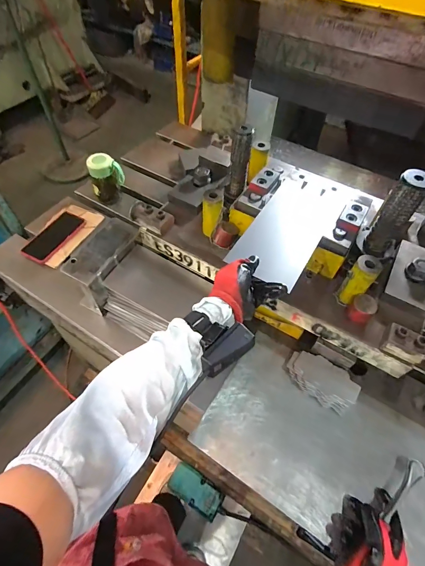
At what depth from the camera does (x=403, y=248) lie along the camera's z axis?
63.2 cm

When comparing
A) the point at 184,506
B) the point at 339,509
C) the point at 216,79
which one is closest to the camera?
the point at 216,79

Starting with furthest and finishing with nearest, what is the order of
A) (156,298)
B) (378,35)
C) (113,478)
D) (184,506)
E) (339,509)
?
(184,506), (156,298), (339,509), (378,35), (113,478)

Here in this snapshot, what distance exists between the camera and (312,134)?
2.28m

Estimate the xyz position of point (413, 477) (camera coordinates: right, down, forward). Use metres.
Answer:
(0.325, 0.314, 0.508)

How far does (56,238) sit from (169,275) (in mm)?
343

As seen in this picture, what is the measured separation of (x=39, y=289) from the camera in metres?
0.74

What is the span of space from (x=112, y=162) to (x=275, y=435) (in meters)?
0.75

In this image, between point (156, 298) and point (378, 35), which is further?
point (156, 298)

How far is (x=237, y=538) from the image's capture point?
1142 mm

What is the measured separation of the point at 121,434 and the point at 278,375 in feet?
1.28

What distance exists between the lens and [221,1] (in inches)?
14.09

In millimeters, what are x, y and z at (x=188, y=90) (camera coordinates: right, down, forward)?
(-93, -759, 1237)

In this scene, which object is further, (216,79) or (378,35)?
(216,79)

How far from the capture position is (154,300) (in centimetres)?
67.0

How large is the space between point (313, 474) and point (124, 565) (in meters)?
0.32

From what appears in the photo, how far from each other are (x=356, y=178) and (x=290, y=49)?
3.577 ft

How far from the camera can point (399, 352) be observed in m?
0.50

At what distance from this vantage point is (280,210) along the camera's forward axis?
59.3cm

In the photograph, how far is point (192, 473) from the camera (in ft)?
3.73

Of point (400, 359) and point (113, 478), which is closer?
point (113, 478)

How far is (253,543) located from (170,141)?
144.8 cm

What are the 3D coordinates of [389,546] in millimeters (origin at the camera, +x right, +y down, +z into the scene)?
(238, 355, 423)
